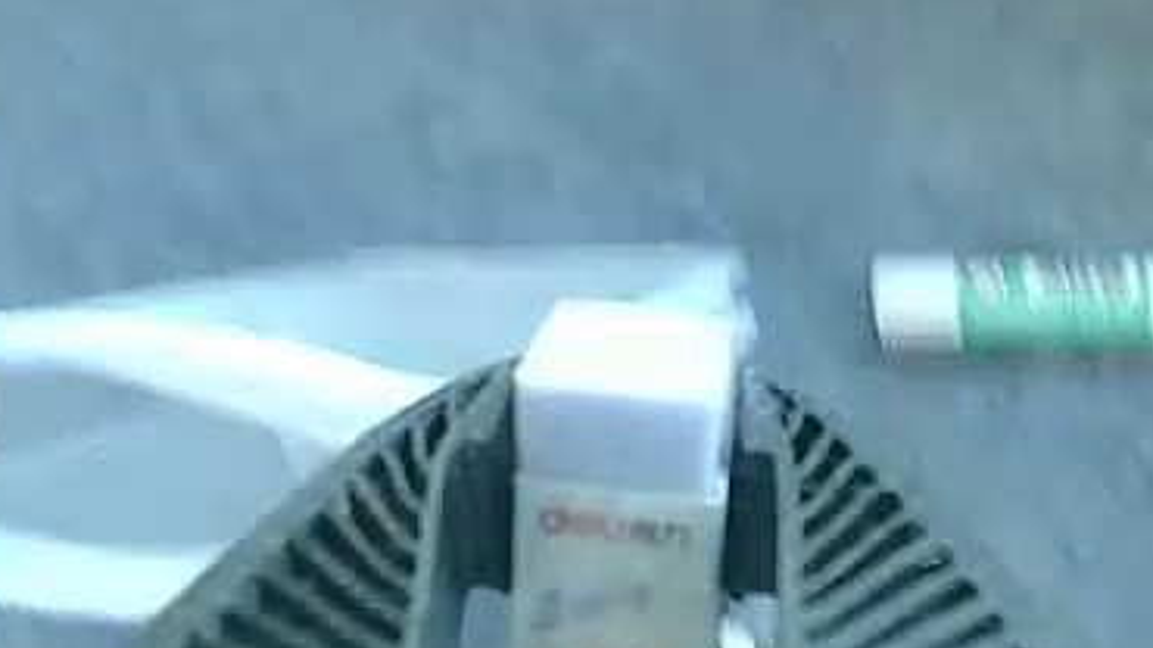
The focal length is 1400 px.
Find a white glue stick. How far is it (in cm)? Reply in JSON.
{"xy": [1036, 303], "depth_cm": 35.8}
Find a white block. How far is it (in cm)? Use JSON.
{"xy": [609, 640], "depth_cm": 12.0}
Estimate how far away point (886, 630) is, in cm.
9.5
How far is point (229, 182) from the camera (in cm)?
47.0
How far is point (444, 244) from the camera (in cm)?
43.4
